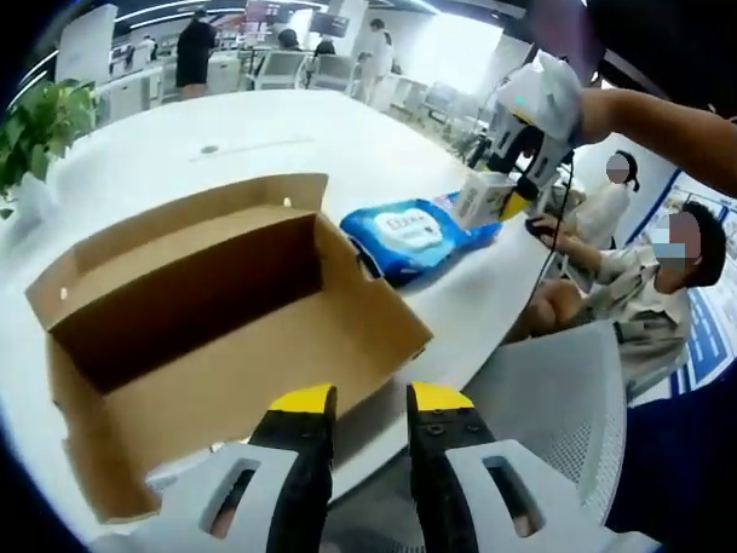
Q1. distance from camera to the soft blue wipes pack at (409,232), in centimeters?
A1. Roughly 33.2 cm.

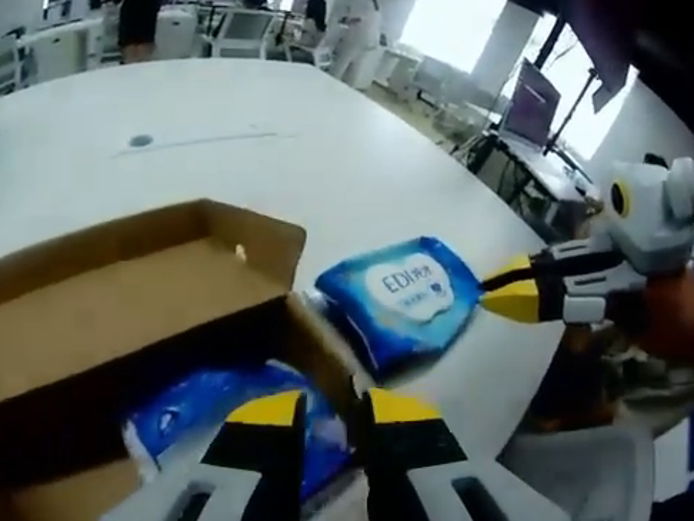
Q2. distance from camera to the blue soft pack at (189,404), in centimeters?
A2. Roughly 14.1 cm.

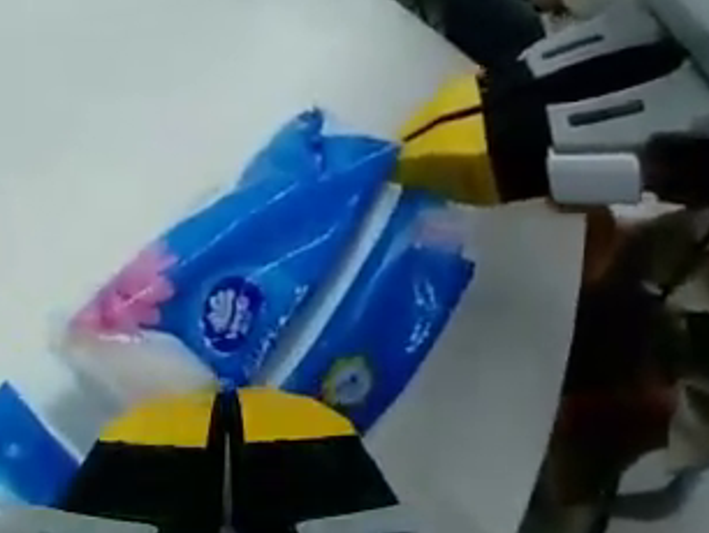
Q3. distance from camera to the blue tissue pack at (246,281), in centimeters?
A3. Roughly 13.1 cm.

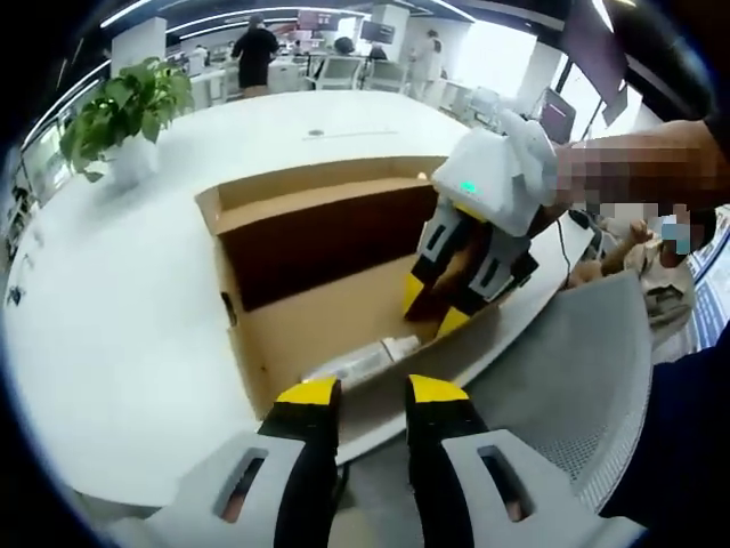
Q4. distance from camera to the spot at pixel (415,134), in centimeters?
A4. Roughly 63.3 cm.

